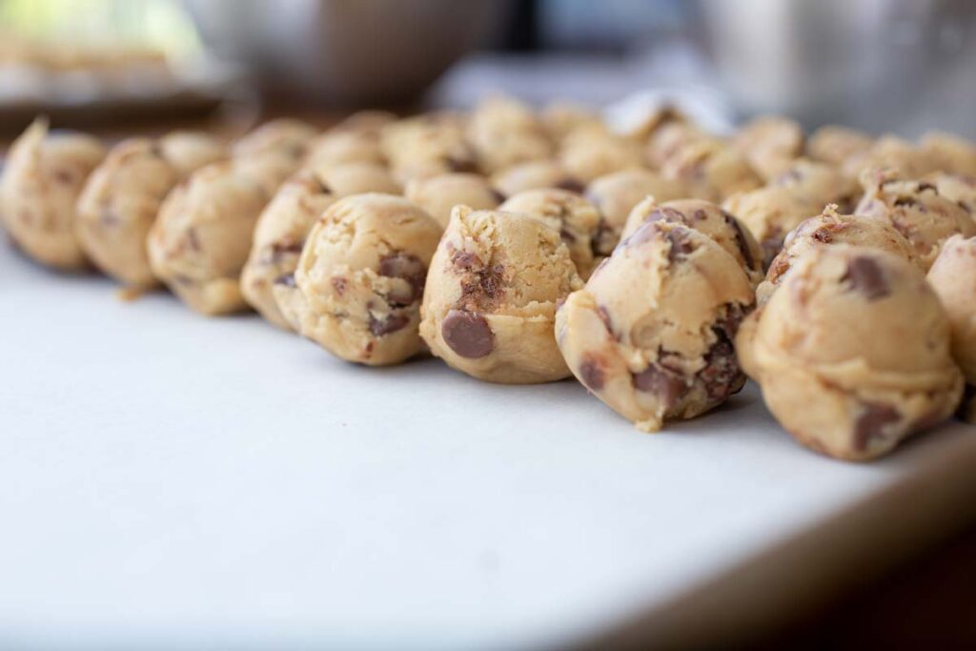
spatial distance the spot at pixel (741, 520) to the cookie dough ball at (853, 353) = 39 millimetres
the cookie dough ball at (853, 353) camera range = 288 millimetres
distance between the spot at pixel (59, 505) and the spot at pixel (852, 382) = 142 millimetres
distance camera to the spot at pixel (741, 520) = 273 millimetres
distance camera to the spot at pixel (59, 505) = 290 millimetres
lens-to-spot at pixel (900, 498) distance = 283 millimetres
